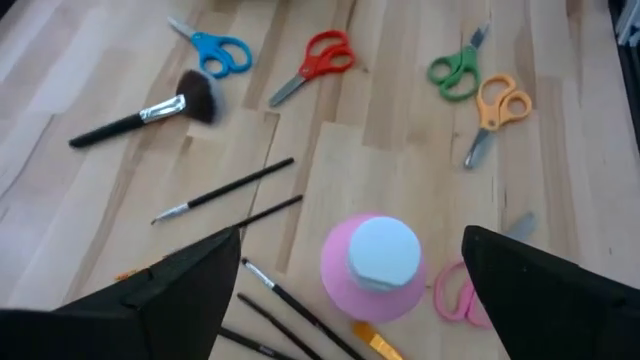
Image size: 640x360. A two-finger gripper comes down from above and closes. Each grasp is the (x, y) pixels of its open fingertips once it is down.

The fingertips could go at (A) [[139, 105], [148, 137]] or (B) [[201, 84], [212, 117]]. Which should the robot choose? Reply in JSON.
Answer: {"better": "A", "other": "finger_hits_object"}

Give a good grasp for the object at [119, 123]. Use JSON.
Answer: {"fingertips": [[161, 95], [165, 132]]}

